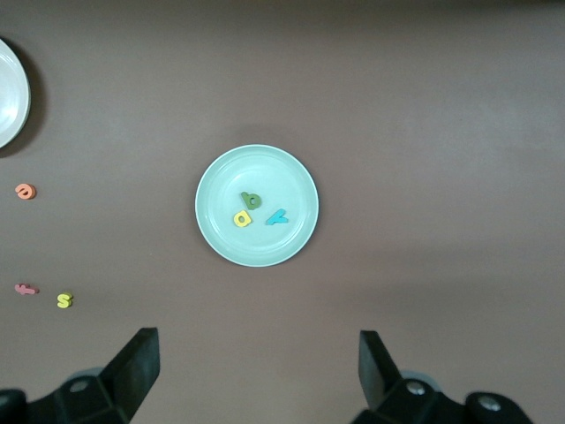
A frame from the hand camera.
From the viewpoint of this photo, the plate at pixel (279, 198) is 57 centimetres away.
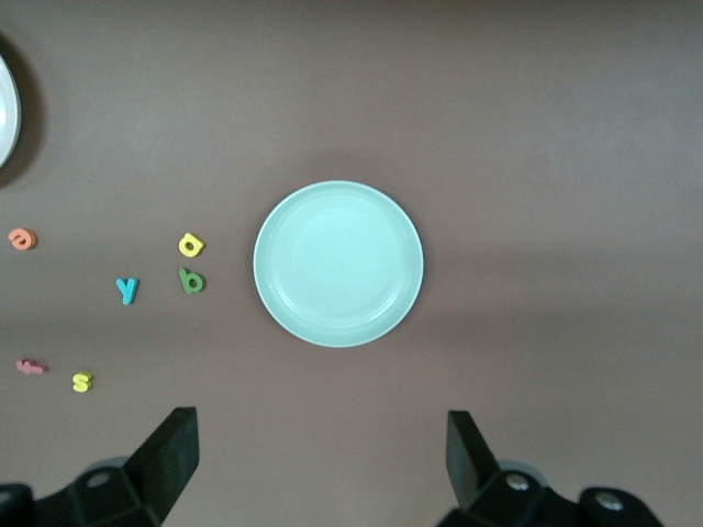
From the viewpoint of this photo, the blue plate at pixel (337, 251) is 51 centimetres away.
